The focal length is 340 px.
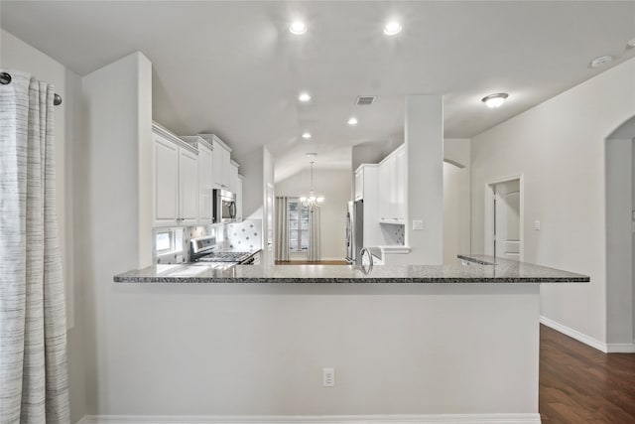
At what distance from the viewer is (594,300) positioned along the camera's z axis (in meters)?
3.39

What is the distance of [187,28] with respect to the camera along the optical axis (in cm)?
209

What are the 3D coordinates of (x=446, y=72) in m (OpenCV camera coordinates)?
(1.14, -1.22, 3.00)

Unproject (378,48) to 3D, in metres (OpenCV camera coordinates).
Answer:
(0.45, -1.21, 2.53)

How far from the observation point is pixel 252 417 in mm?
2098

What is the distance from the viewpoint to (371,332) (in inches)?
82.7

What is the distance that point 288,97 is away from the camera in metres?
3.54

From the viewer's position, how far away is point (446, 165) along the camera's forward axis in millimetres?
6543

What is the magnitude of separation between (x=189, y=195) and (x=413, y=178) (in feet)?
7.35

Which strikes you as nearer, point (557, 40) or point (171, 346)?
point (171, 346)

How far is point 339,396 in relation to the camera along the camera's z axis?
6.89 feet

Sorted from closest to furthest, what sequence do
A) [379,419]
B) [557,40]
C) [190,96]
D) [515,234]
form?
[379,419] → [557,40] → [190,96] → [515,234]

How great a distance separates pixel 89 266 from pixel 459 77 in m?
3.29

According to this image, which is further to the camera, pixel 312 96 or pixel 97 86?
pixel 312 96

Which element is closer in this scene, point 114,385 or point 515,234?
point 114,385

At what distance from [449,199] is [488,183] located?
1.13 metres

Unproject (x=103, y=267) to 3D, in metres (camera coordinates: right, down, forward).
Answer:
(-1.34, 0.35, 2.14)

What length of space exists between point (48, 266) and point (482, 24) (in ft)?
9.68

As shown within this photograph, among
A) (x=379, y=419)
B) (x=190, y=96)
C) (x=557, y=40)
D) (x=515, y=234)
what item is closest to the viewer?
(x=379, y=419)

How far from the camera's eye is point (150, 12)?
6.17 ft

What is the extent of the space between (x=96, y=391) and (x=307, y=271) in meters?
1.50

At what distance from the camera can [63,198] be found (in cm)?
201

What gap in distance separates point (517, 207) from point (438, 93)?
2671mm
